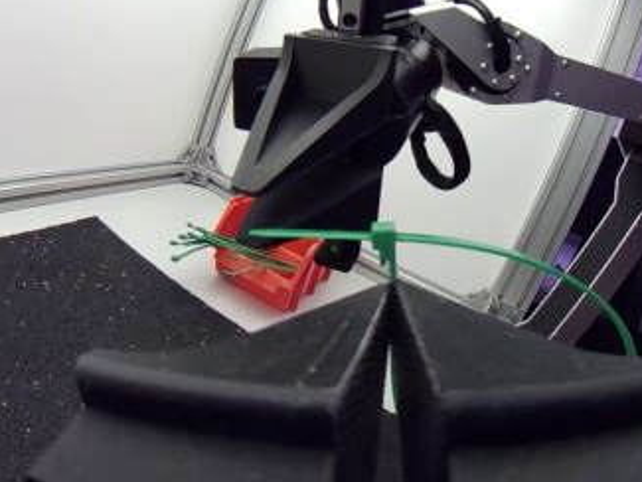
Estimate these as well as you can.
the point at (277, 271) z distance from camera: 68 cm
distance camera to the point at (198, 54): 86 cm
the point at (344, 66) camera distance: 17 cm
